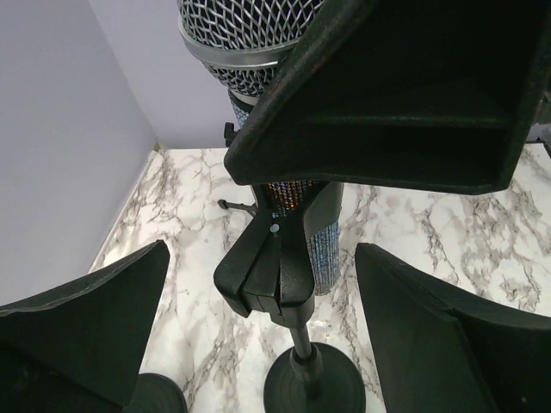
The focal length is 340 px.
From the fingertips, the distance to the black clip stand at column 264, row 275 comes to 0.025 metres.
